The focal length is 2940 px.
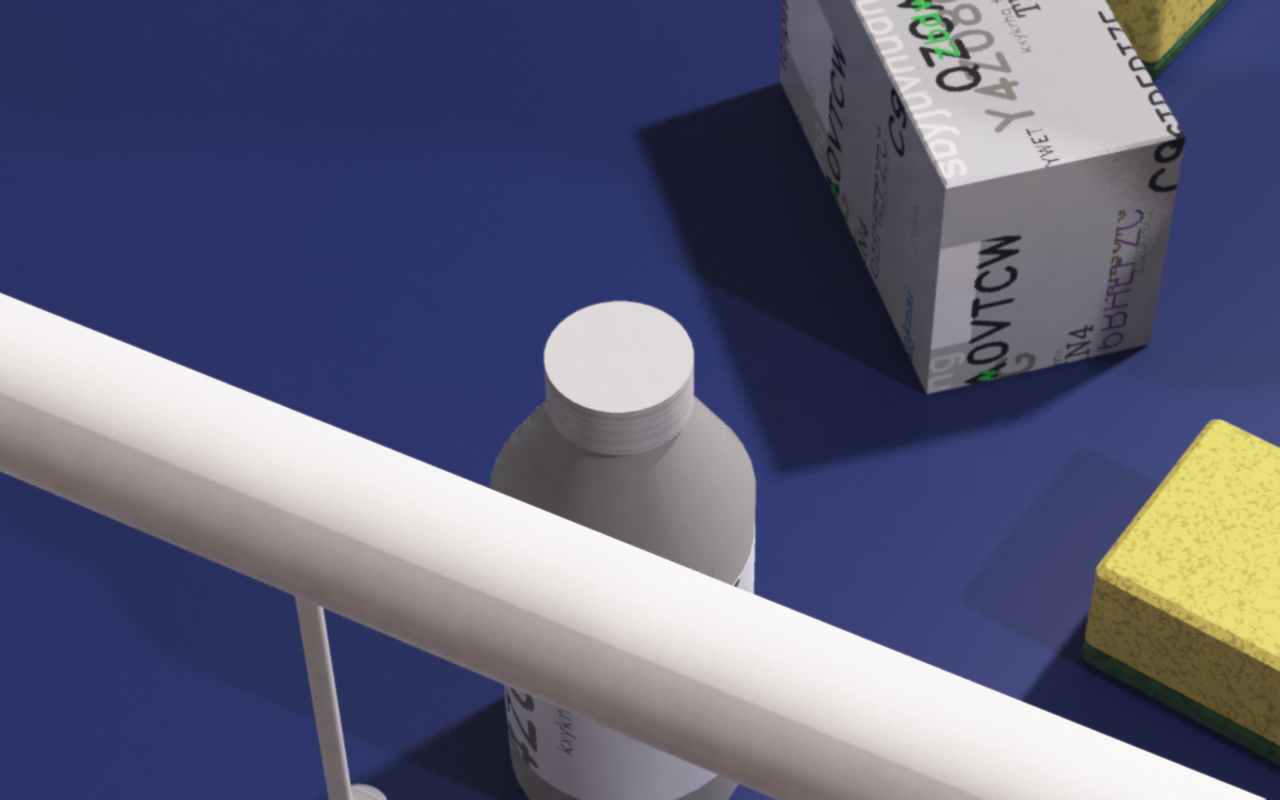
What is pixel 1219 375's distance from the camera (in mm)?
764

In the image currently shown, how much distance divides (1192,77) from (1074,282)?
12.4 cm

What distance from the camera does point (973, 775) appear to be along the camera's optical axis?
0.394 m

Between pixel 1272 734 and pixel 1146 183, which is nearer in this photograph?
pixel 1272 734

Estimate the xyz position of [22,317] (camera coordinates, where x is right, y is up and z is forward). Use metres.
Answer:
(-0.095, 0.013, 0.451)

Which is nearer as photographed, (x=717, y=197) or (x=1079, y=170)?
(x=1079, y=170)

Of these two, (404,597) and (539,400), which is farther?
(539,400)

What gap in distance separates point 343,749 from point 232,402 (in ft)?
0.254

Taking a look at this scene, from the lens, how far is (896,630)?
0.711m

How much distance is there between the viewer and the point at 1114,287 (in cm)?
74.9

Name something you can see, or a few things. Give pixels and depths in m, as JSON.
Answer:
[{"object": "box", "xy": [991, 173], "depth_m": 0.706}]

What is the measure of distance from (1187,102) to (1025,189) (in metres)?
0.139

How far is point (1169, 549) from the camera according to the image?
0.681 meters

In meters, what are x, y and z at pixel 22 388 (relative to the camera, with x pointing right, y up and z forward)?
(-0.093, 0.002, 0.442)

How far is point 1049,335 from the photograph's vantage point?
756 mm

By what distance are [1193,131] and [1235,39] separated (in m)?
0.042

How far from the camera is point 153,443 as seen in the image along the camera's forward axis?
1.426ft

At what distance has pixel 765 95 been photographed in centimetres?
83.6
